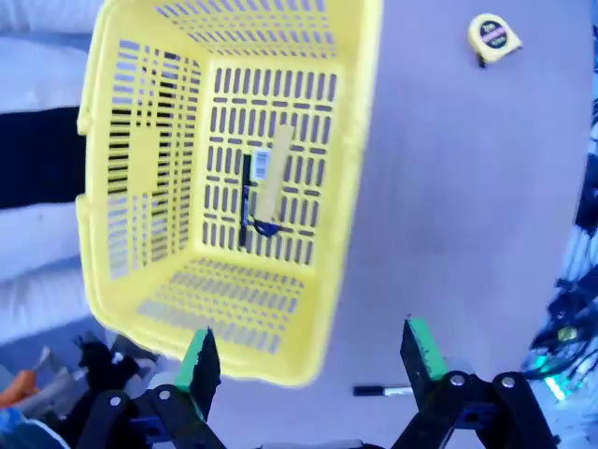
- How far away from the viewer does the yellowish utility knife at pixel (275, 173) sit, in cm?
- 42.0 cm
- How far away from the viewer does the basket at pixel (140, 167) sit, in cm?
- 34.4 cm
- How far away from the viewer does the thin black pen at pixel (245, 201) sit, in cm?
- 43.8 cm
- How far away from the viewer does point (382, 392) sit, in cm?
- 47.0 cm
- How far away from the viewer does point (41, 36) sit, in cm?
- 31.7 cm
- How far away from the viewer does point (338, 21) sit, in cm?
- 26.3 cm
